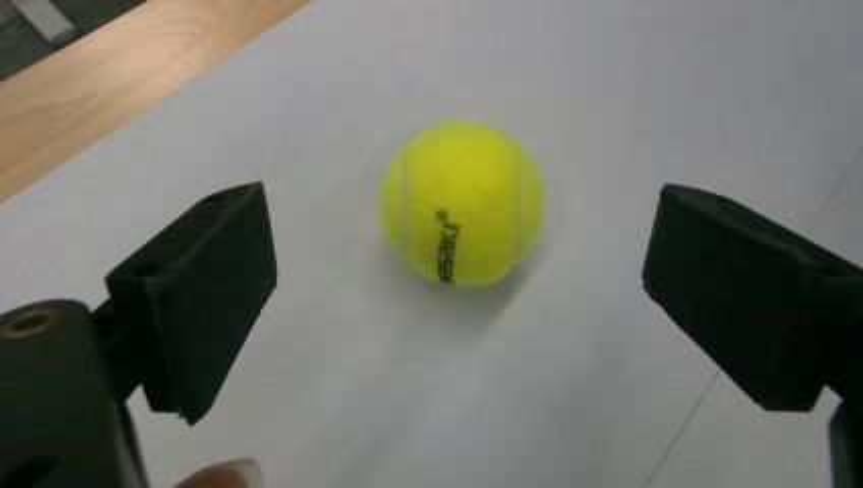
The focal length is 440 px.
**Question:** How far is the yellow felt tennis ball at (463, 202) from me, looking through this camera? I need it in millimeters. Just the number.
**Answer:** 152

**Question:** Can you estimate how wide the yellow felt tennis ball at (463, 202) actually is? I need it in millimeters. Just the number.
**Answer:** 62

